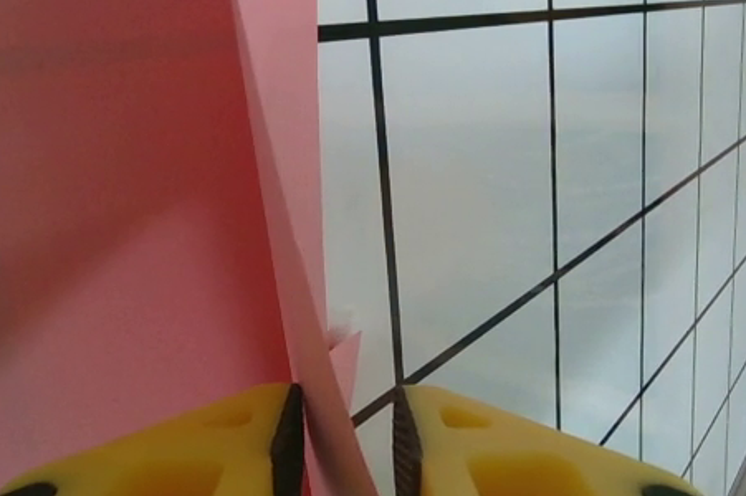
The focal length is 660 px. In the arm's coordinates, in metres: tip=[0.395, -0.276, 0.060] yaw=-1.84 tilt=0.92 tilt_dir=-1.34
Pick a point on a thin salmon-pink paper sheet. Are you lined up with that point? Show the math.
Thin salmon-pink paper sheet: at (68, 250)
Spot straight below the gripper: (158, 341)
Gap right in the picture ~ -0.017 m
Gap up in the picture ~ 0.020 m
Picture right, in the arm's axes = (cos(yaw), sin(yaw)) = (cos(-1.84), sin(-1.84)) = (-0.266, -0.964)
Picture up, in the arm's axes = (-sin(yaw), cos(yaw)) = (0.964, -0.266)
Move = gap right * picture right + gap up * picture up = -0.017 * (-0.266, -0.964) + 0.020 * (0.964, -0.266) = (0.024, 0.011) m
New position = tip + move = (0.395, -0.276) + (0.024, 0.011) = (0.419, -0.265) m
Distance to move = sqrt(0.024**2 + 0.011**2) = 0.026 m
Lined up (within 0.02 m)? 0.026 >= 0.02, so no
